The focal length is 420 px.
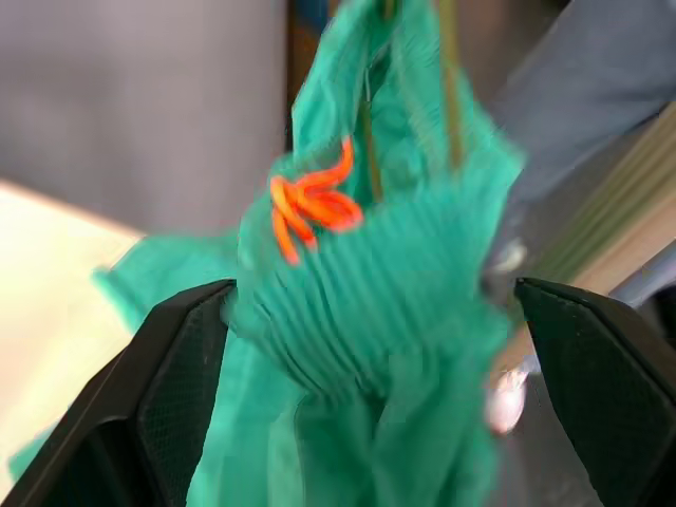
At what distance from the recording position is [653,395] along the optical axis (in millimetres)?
62

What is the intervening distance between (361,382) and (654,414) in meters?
0.058

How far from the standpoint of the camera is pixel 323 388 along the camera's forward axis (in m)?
0.103

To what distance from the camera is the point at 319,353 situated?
0.328 ft

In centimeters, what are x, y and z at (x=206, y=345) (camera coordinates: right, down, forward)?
(-2.6, 1.9, 8.6)

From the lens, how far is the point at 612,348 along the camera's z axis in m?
0.071

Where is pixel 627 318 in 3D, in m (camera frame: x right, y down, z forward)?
(0.054, 0.011, 0.075)

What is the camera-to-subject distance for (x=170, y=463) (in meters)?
0.069

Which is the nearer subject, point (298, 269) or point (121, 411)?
point (121, 411)

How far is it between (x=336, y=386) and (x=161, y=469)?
0.151 feet

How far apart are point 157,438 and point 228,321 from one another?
3.8cm

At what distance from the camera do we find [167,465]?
68 millimetres

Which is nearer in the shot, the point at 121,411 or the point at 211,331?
the point at 121,411

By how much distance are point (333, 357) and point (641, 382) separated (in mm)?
60

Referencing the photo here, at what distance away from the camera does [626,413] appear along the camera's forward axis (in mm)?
68

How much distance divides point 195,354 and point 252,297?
0.024m

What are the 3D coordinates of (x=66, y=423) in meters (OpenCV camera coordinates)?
(-0.038, 0.024, 0.059)

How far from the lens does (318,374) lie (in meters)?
0.102

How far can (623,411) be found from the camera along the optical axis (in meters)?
0.068

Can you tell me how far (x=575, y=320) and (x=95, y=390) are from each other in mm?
87

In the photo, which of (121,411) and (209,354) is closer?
(121,411)
